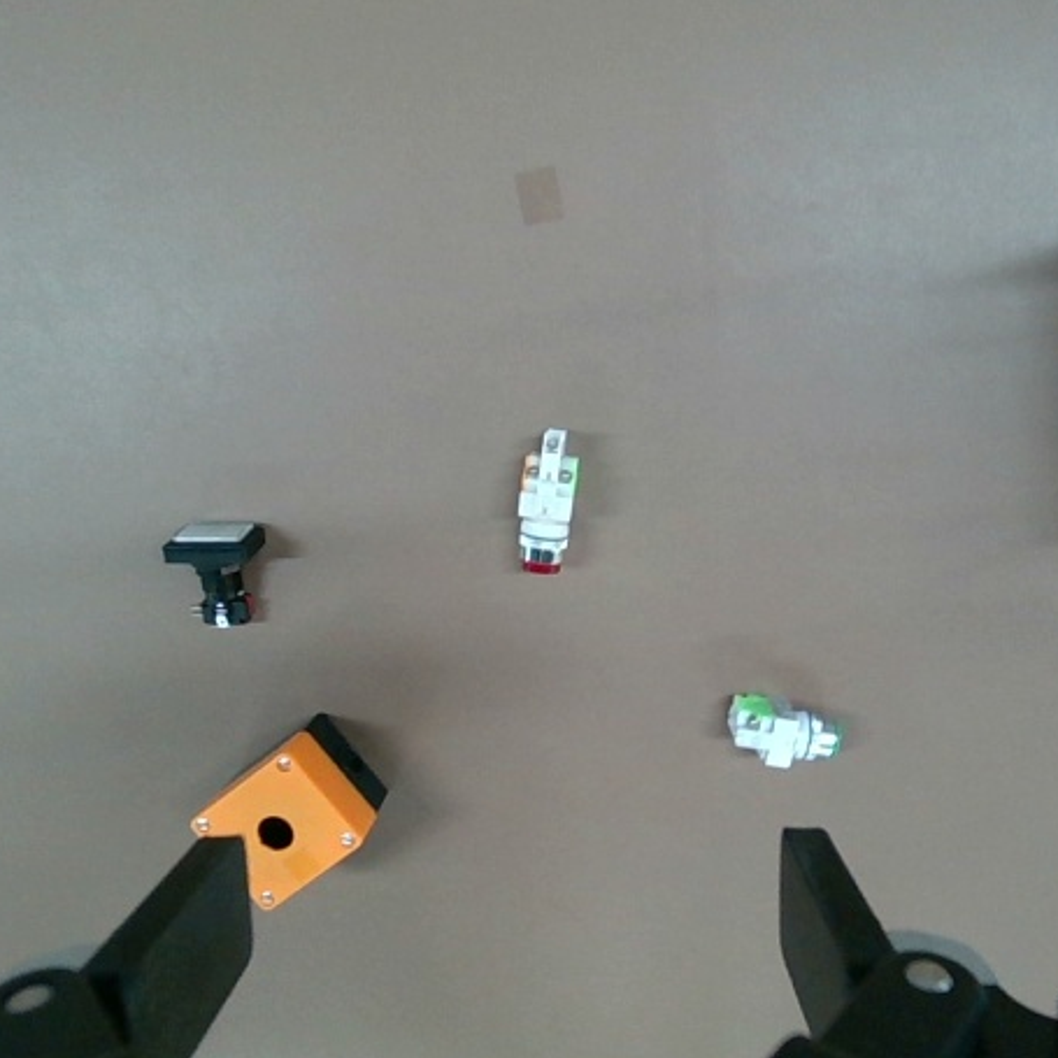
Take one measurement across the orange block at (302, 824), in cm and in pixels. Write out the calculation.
Real size ≈ 7.4 cm
Opposite edges: (254, 765), (335, 864)
Size in pixels = √((335 - 254)² + (864 - 765)²) = 128 px
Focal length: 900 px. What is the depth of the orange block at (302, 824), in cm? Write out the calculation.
Distance = focal length · real size / size in pixels = 900 · 7.4 / 128 = 52.0 cm
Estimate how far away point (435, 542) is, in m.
0.551
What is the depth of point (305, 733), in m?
0.542
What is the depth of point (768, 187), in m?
0.506
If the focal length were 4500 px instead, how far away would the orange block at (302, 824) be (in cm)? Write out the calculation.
Distance = focal length · real size / size in pixels = 4500 · 7.4 / 128 = 260.2 cm
